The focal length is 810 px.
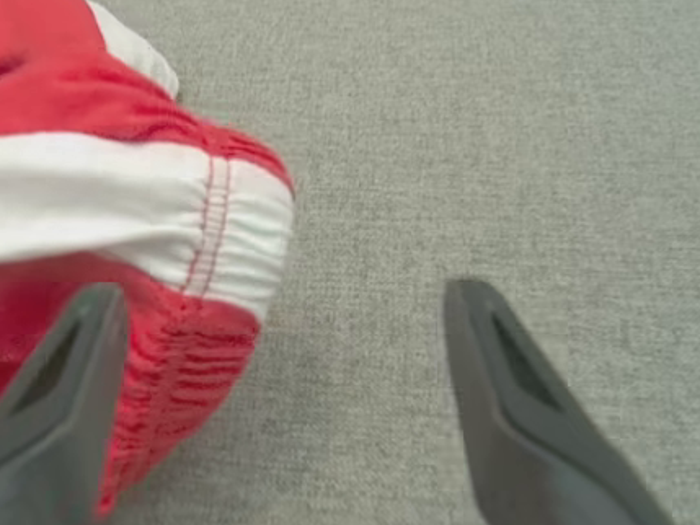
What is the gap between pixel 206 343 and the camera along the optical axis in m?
0.126

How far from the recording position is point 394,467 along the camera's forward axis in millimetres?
160

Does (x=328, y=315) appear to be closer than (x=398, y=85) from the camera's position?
Yes

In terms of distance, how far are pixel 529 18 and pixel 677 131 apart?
2.86 inches

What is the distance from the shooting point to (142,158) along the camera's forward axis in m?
0.119

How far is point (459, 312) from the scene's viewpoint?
0.335 feet

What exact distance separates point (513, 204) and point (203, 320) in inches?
4.38

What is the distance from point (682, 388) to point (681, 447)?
0.55 inches

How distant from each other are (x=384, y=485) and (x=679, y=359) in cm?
7.0

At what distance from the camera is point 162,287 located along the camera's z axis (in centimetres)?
12.0

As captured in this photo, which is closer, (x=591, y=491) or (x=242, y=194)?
(x=591, y=491)

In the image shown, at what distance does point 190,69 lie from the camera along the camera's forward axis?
0.842 ft

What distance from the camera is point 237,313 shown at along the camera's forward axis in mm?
127

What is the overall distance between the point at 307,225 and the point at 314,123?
44mm

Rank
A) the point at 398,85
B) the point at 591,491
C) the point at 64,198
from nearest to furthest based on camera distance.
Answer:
the point at 591,491 < the point at 64,198 < the point at 398,85

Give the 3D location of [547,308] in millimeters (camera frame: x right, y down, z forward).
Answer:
(44, 10, 187)

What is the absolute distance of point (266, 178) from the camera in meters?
0.130

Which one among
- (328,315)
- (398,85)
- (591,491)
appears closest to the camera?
(591,491)

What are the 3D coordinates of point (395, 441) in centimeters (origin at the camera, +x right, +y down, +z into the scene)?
(0.9, 3.6, 16.4)

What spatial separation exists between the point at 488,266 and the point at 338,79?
0.289 ft

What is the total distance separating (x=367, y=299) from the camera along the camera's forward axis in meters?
0.188

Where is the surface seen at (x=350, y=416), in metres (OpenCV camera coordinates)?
(0.000, 0.032, 0.167)
